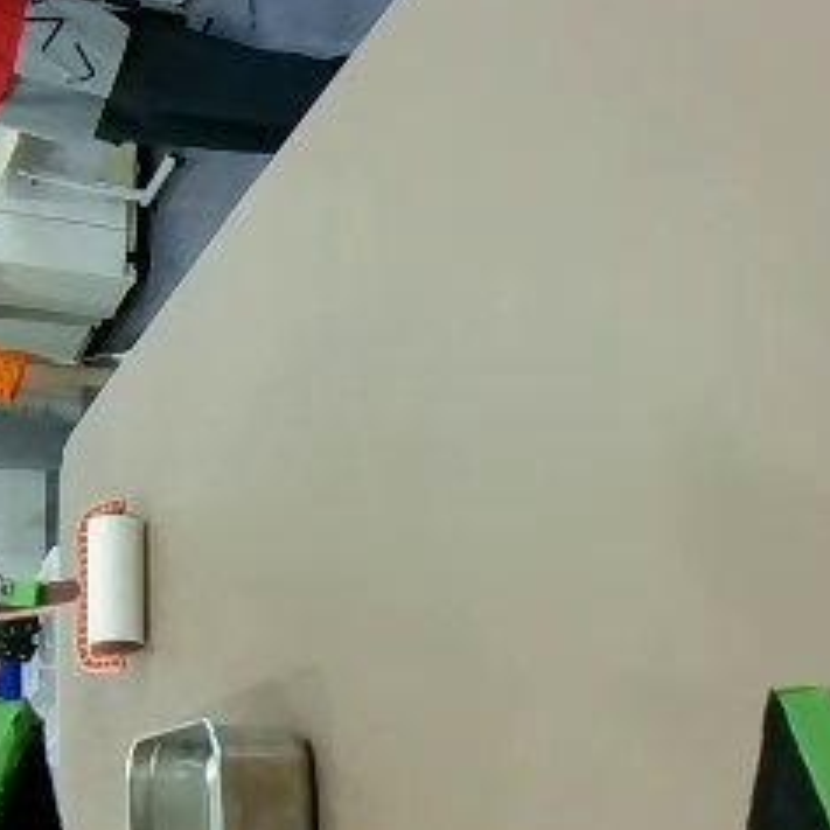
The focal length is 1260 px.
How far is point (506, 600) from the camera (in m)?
0.489
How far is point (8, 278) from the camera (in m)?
4.448
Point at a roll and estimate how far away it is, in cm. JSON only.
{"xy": [117, 534], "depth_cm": 95.7}
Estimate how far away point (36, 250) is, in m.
4.485
